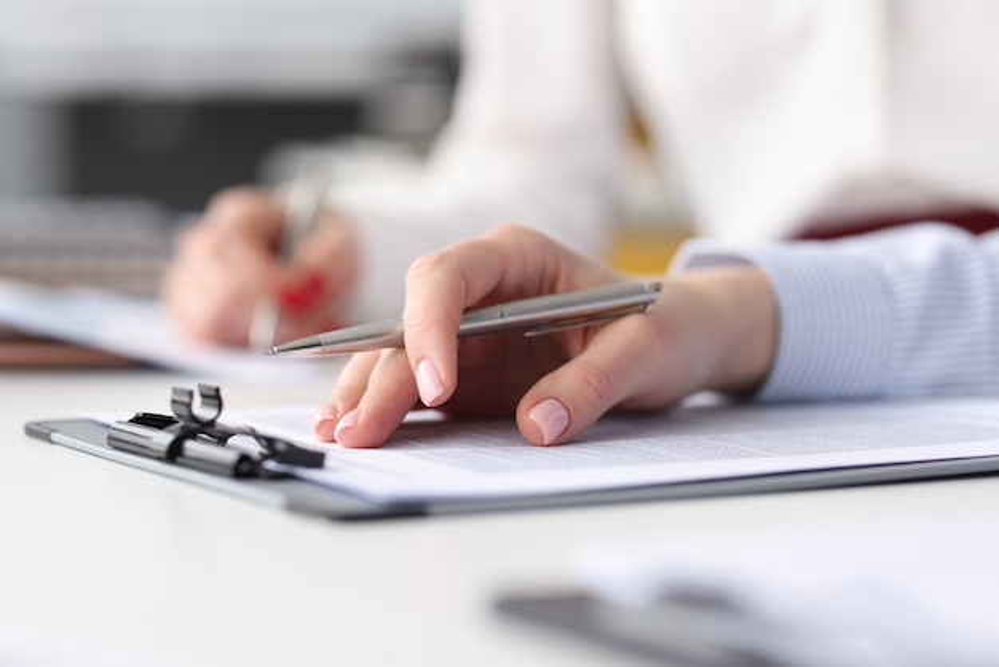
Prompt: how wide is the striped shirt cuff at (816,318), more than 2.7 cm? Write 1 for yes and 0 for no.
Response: 1

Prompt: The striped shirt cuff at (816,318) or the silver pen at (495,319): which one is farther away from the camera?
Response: striped shirt cuff

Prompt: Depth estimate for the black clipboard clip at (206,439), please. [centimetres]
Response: 62.6

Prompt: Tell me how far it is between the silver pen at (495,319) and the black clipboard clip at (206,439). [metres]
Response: 0.107

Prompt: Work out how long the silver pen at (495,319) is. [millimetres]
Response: 128

